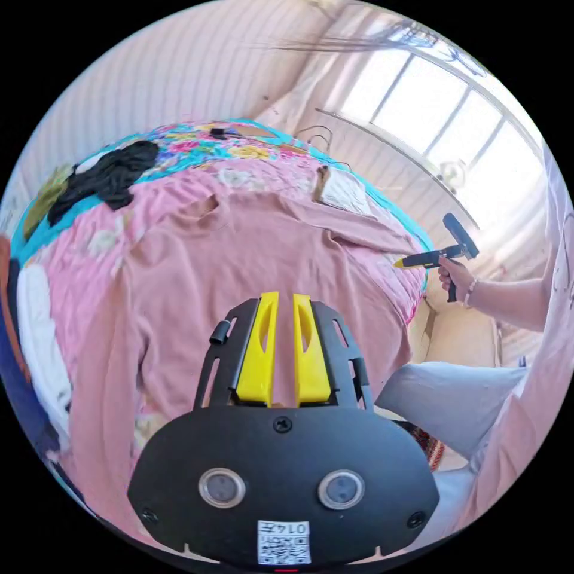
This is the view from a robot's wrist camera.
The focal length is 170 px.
[request] What's the spatial distance between the point at (315, 373) and the point at (367, 207) (metres)? A rough figure will do. Reply in plain English.
[reply] My estimate is 0.83 meters.
[request] In terms of depth, which comes first from the camera: the point at (304, 280) or the point at (231, 373)? Reply in plain English.
[reply] It's the point at (231, 373).
[request] Estimate the camera's range to the point at (315, 373). Use metres. A rough figure will do. Reply in plain English.
[reply] Close to 0.07 meters.
[request] What's the range from the camera to the point at (425, 187) (metres)? A rough figure will do. Reply in plain English.
[reply] The camera is 1.02 meters from the point at (425, 187).
[request] Depth order question: does the point at (194, 199) come after the point at (367, 207) going away from the camera?
[reply] No.
[request] Depth reading at the point at (359, 258) (metres)? A rough figure will do. Reply in plain English.
[reply] It's roughly 0.46 meters from the lens.
[request] What's the 3D distance the point at (425, 187) to the point at (304, 280) (metres)? A rough figure will do. Reply in plain English.
[reply] Somewhere around 1.64 meters.
[request] What's the straight distance from the point at (194, 199) over to the point at (231, 373) (metres)? A rough figure will do. Reply in plain English.
[reply] That's roughly 0.49 meters.
